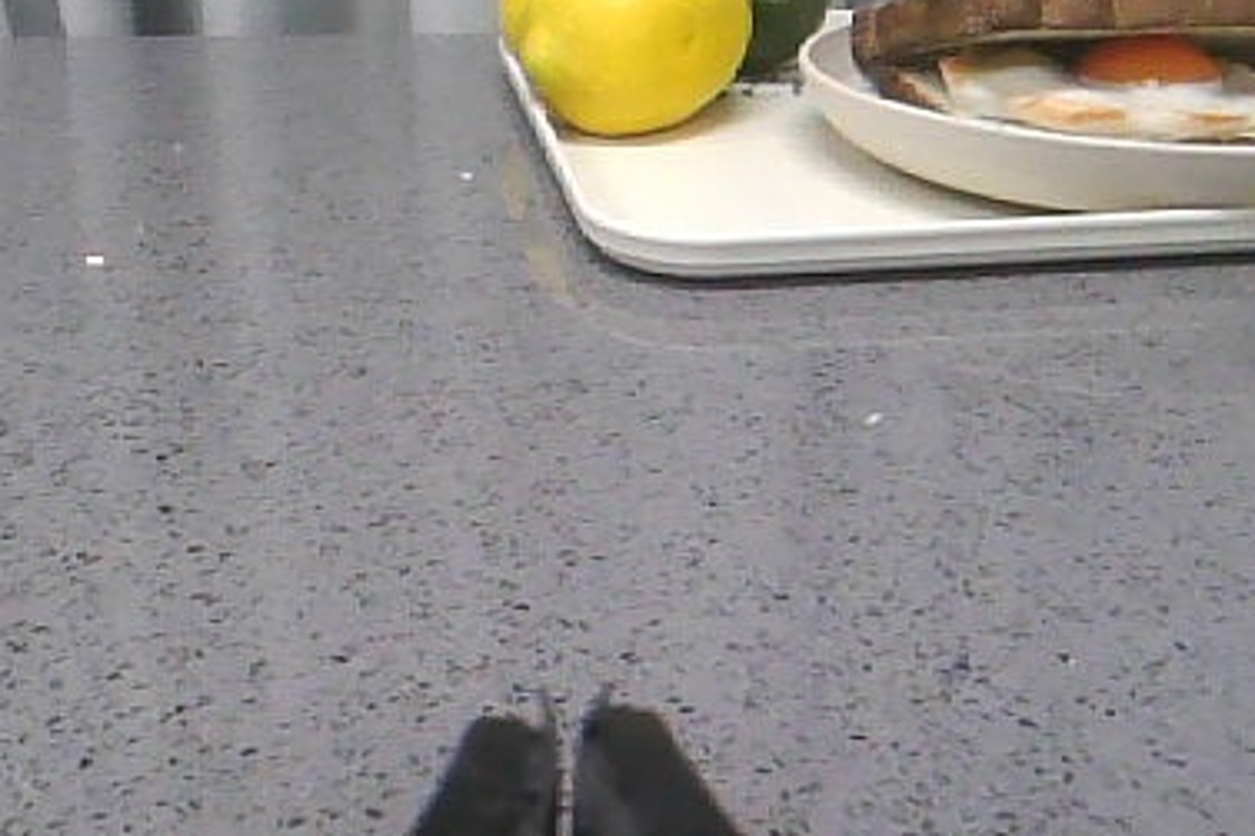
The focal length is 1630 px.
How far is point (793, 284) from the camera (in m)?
0.420
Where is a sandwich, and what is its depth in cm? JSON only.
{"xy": [1076, 48], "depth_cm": 50.1}
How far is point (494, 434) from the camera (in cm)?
33.8
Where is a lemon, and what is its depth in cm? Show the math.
Position in the image: (634, 31)
Edges: (516, 49), (747, 16)
Span in pixels = √((747 − 516)² + (49 − 16)²) = 233 px
Real span ≈ 7.7 cm
Depth = focal length × real span / span in pixels = 1630 × 7.7 / 233 = 53.9 cm
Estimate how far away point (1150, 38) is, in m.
0.498
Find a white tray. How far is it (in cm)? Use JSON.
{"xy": [750, 188], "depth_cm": 48.9}
